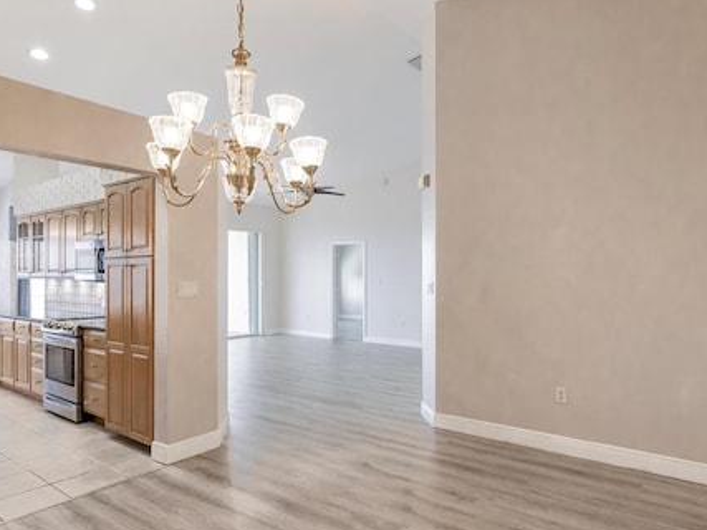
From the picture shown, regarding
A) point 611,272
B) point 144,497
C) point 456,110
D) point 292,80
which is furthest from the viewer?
point 292,80

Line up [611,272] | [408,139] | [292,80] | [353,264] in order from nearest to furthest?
[611,272] → [292,80] → [408,139] → [353,264]

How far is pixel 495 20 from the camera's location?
4.15 metres

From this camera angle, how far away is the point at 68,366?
4703 millimetres

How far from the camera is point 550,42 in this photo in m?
3.88

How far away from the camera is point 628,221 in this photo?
11.6ft

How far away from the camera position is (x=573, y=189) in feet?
12.3

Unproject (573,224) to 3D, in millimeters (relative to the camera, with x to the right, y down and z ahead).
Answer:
(1705, -309, 3756)

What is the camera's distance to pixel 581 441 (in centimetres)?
365

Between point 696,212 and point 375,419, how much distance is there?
313cm

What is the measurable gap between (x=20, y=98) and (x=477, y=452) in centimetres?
383

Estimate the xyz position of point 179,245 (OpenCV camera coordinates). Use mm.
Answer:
(-1295, -136, 3704)

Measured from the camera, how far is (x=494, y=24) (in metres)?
4.16

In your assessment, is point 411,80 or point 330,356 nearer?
point 411,80

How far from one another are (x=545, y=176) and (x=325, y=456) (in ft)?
9.13

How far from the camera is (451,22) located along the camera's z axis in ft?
14.4

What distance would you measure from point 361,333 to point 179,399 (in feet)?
22.3

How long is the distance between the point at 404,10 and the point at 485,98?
1.16 meters

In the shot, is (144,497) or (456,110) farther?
(456,110)

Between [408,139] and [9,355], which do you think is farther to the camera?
[408,139]

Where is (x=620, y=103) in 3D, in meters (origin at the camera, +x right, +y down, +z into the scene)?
(1.96, -1.18, 3.60)

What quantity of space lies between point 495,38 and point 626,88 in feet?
3.78

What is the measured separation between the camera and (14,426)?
460 cm
